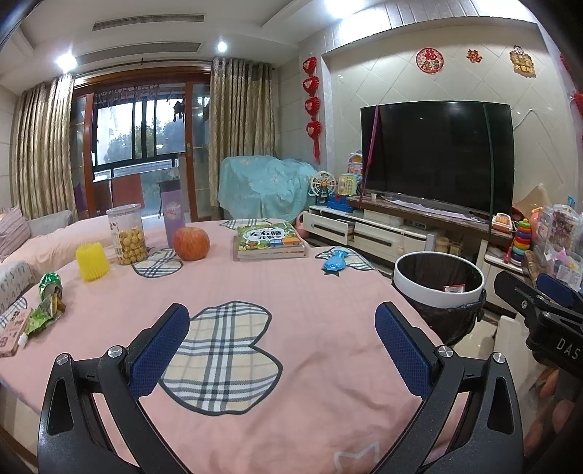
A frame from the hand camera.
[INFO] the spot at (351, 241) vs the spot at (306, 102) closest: the spot at (351, 241)
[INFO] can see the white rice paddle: no
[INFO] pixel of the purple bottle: (172, 213)
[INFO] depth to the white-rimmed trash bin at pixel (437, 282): 43.7 cm
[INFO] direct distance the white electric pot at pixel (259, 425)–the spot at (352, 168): not in frame
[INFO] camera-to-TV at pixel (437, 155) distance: 114.7 cm
